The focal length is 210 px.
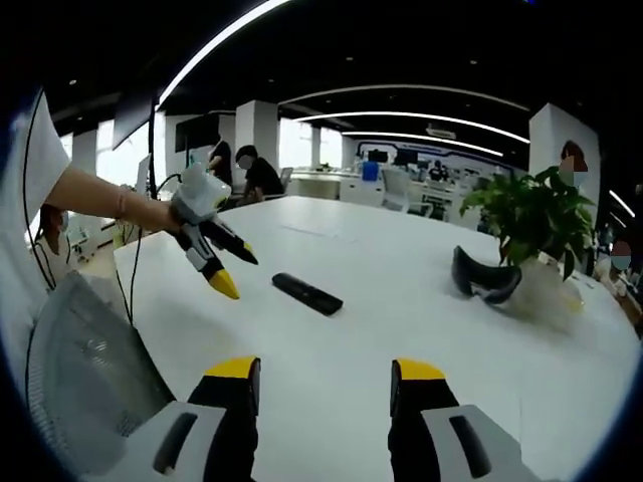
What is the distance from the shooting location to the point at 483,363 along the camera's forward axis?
0.706 feet

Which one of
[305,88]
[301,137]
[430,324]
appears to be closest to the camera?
[430,324]

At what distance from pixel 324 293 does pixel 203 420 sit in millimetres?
316

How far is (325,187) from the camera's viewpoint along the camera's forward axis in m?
3.000

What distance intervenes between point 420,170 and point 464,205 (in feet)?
15.715

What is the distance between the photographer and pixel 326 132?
4.774 meters

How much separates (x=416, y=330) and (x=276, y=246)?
0.425 meters

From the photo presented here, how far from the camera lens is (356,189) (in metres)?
2.646

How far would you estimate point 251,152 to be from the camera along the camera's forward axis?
6.440ft

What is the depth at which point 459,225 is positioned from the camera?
214.0cm

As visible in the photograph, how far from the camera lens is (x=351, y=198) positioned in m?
2.730

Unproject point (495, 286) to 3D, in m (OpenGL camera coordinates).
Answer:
(0.377, -0.065, -0.344)

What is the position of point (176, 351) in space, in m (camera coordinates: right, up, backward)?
(-0.208, -0.136, -0.227)

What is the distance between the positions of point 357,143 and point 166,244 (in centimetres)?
553.9

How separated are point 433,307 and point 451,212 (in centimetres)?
239.8

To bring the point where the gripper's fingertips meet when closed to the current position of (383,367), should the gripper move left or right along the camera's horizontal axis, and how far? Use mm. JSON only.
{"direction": "right", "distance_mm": 66}

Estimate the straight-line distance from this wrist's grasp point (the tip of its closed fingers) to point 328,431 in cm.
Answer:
12.4

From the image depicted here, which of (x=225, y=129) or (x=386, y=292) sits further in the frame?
(x=225, y=129)

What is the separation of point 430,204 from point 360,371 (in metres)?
2.687

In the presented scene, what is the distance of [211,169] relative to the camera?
6.642 ft

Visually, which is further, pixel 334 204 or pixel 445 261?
pixel 334 204

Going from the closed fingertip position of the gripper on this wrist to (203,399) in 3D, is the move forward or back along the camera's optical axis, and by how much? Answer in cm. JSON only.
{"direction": "back", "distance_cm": 6.6}

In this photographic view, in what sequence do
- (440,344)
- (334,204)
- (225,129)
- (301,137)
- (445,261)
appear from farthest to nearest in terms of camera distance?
(301,137), (225,129), (334,204), (445,261), (440,344)

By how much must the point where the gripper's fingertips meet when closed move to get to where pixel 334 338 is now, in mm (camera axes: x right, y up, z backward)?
(5, -61, -157)

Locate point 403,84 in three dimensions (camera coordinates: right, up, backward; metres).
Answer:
(1.303, 2.766, -2.386)

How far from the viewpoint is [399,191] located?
77.30 inches

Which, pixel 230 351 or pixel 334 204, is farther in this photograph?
pixel 334 204
